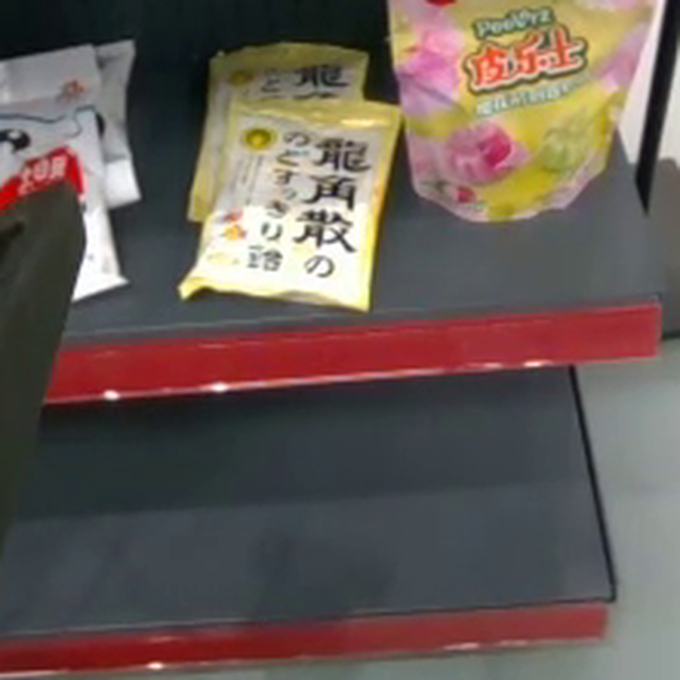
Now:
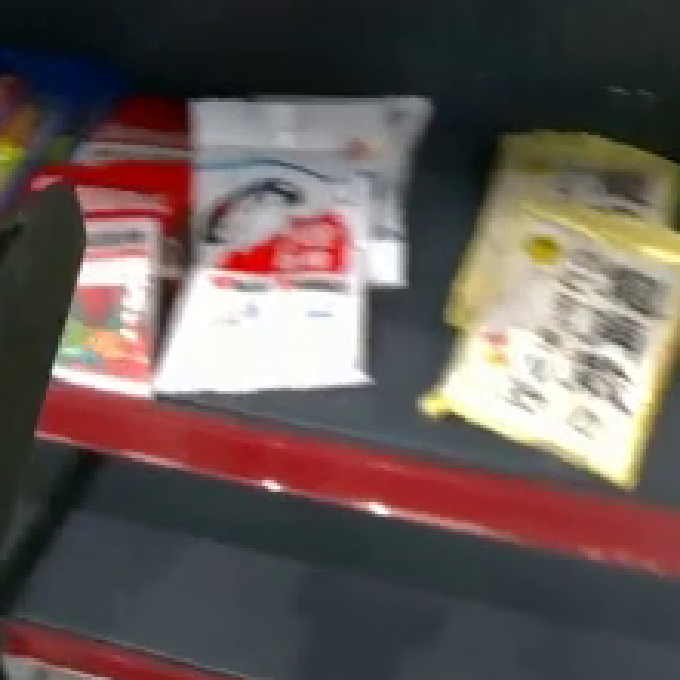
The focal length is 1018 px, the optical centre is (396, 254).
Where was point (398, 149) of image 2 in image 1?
[111, 85]
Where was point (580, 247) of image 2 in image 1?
[289, 130]
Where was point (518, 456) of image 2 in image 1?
[267, 310]
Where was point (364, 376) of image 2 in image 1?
[117, 279]
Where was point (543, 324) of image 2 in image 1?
[268, 197]
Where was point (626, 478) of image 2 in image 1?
[361, 301]
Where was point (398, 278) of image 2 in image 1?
[132, 191]
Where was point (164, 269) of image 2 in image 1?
out of view
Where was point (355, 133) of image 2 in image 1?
[68, 77]
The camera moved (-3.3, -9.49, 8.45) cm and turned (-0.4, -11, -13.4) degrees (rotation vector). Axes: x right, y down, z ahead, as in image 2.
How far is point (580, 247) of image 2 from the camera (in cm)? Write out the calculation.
In image 1: (289, 130)
Lens distortion: small
Without the rotation = (289, 130) rotated by (0.4, 11, 13.4) degrees = (516, 124)
Shift in y = 124 - 247 = -123 px
Pixels from centre = 124 - 254 = -130 px
Depth = (focal length * move down - pixels from centre * move ahead) / shift = (1018 * (-9.49) - (-130) * 8.45) / (-123) = (-9660.82 - (-1098.5)) / (-123) = -8562.32 / (-123) = 69.6 cm
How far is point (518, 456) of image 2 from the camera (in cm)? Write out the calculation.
In image 1: (267, 310)
Lens distortion: small
Without the rotation = (267, 310) rotated by (0.4, 11, 13.4) degrees = (453, 294)
Shift in y = 294 - 456 = -162 px
Pixels from centre = 294 - 254 = 40 px
Depth = (focal length * move down - pixels from centre * move ahead) / shift = (1018 * (-9.49) - 40 * 8.45) / (-162) = (-9660.82 - 338) / (-162) = -9998.82 / (-162) = 61.7 cm
